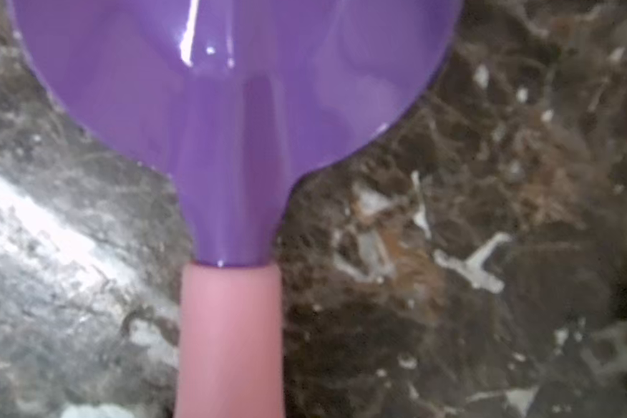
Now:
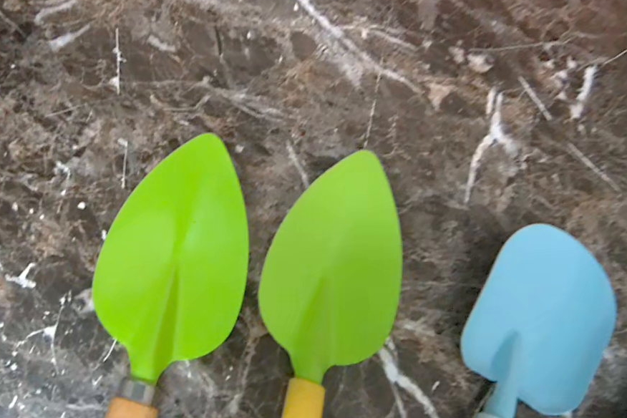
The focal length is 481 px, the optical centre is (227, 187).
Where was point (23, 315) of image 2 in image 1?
[462, 352]
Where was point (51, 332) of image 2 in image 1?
[521, 402]
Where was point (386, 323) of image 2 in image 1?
out of view
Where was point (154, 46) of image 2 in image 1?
out of view
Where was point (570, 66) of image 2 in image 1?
out of view
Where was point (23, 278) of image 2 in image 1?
[476, 267]
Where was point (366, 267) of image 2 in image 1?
out of view
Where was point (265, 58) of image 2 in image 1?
out of view
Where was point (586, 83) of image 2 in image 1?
out of view
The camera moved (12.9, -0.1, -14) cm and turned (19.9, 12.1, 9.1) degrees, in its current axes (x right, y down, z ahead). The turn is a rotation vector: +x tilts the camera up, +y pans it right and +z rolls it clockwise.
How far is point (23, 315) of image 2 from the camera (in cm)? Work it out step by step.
Same point in image 1: (462, 352)
Lens distortion: small, but non-square pixels can throw off triangulation
Depth ≈ 22.6 cm
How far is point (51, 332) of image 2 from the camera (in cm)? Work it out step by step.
Same point in image 1: (521, 402)
Lens distortion: small, but non-square pixels can throw off triangulation
Depth ≈ 22.6 cm
